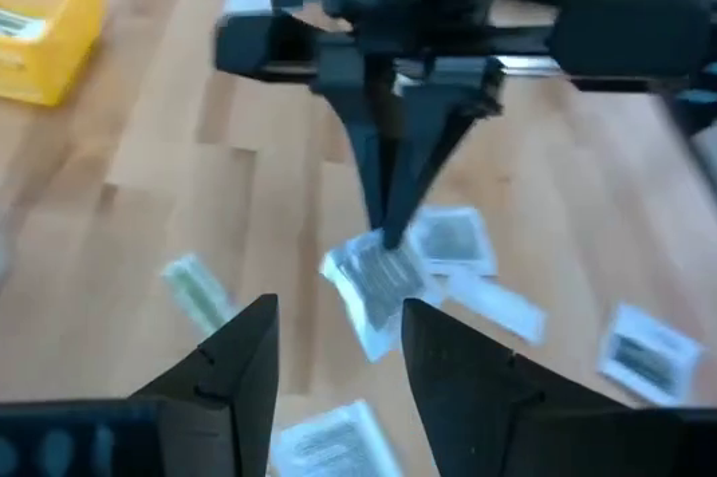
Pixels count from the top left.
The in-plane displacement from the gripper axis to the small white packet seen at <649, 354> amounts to 19.1 cm right and 9.4 cm down.
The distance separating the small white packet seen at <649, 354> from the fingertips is 24.4 cm.
